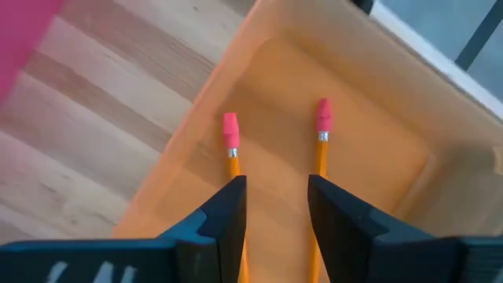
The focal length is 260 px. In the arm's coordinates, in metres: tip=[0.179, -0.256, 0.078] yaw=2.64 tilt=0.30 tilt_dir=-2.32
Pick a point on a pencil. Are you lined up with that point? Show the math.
Pencil: at (231, 126)
Going straight down, the gripper lands at: (261, 158)
Offset right in the picture: about -0.023 m
Offset up in the picture: about 0.024 m
Picture right, in the arm's axes = (cos(yaw), sin(yaw)) = (cos(2.64), sin(2.64)) = (-0.877, 0.481)
Picture up, in the arm's axes = (-sin(yaw), cos(yaw)) = (-0.481, -0.877)
Move = offset right * picture right + offset up * picture up = -0.023 * (-0.877, 0.481) + 0.024 * (-0.481, -0.877) = (0.009, -0.032) m
Goal = tip + move = (0.179, -0.256) + (0.009, -0.032) = (0.188, -0.288) m
Length of the move = sqrt(0.009^2 + (-0.032)^2) = 0.033 m
Lined up (within 0.02 m)? 0.033 >= 0.02, so no
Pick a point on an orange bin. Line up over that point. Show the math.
Orange bin: at (416, 137)
Going straight down, the gripper lands at: (261, 158)
Offset right in the picture: about 0.126 m
Offset up in the picture: about 0.016 m
Picture right, in the arm's axes = (cos(yaw), sin(yaw)) = (cos(2.64), sin(2.64)) = (-0.877, 0.481)
Picture up, in the arm's axes = (-sin(yaw), cos(yaw)) = (-0.481, -0.877)
Move = offset right * picture right + offset up * picture up = 0.126 * (-0.877, 0.481) + 0.016 * (-0.481, -0.877) = (-0.118, 0.047) m
Goal = tip + move = (0.179, -0.256) + (-0.118, 0.047) = (0.061, -0.209) m
Length of the move = sqrt((-0.118)^2 + 0.047^2) = 0.127 m
Lined up before the move (within 0.02 m)? 0.127 >= 0.02, so no
